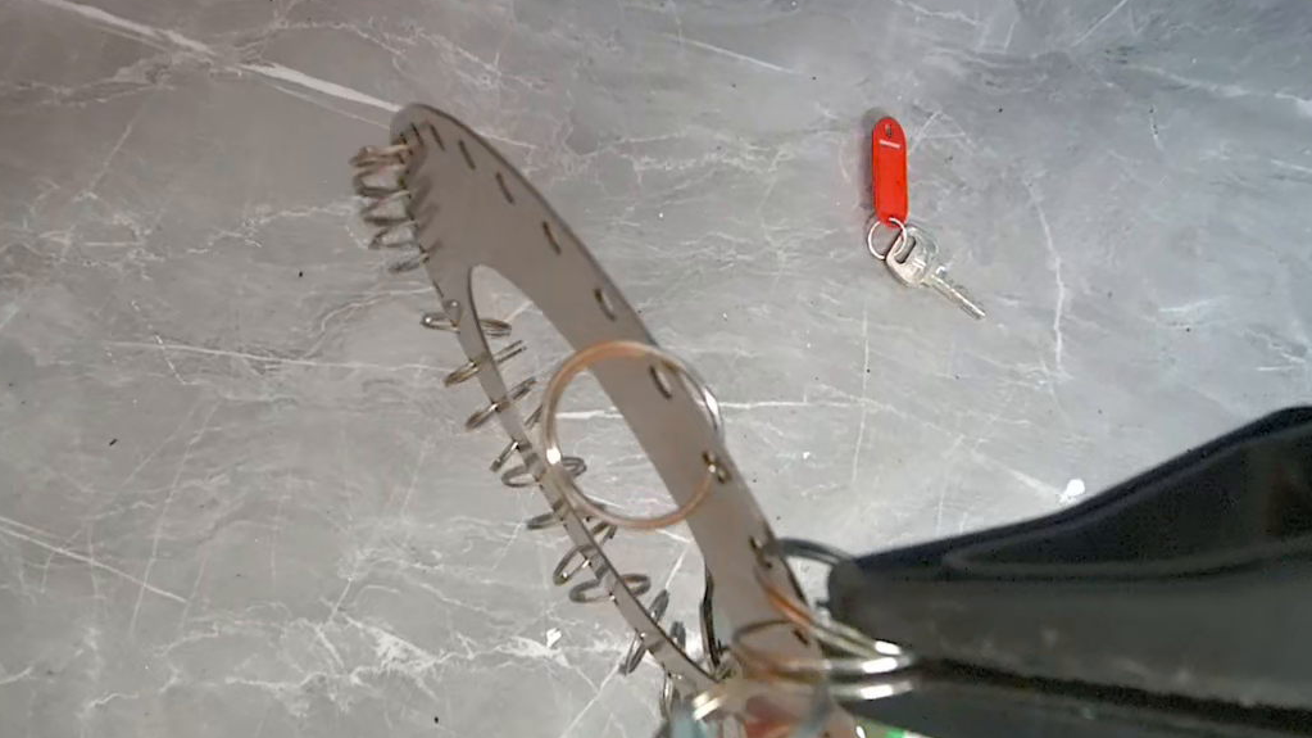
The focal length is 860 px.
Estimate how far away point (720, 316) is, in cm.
39.7
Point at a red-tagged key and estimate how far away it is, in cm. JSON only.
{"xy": [890, 180], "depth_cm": 40.0}
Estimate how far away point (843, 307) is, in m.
0.40
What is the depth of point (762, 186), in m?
0.40
